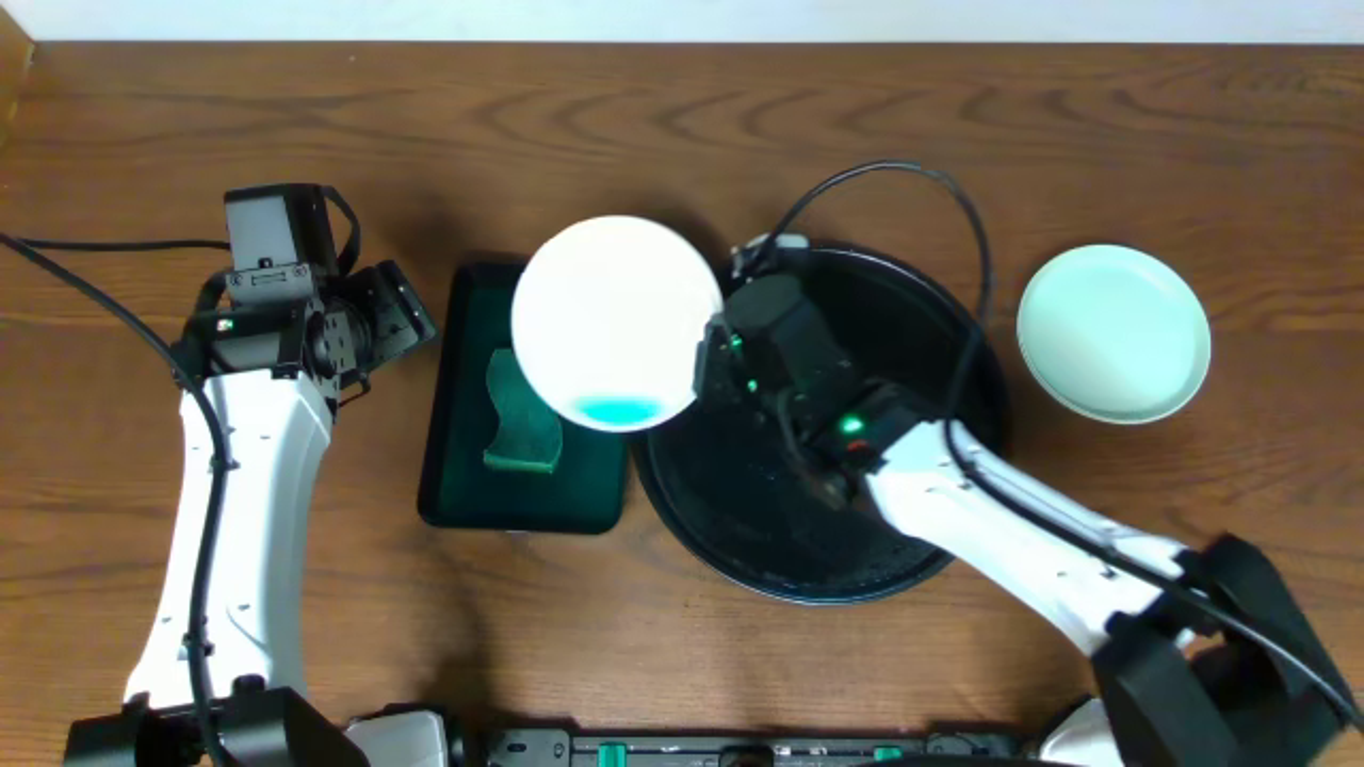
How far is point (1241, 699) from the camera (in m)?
0.452
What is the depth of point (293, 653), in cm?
45.5
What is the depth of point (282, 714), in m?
0.395
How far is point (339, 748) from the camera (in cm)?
44.9
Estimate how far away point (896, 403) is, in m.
0.615
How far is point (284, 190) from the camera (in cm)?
58.0
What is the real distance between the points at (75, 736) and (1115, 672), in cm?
43.7
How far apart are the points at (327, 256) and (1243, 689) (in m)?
0.558
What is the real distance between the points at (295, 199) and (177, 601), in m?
0.266
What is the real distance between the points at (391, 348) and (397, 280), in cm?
5.6
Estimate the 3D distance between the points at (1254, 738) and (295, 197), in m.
0.589
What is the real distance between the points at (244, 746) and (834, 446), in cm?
36.5
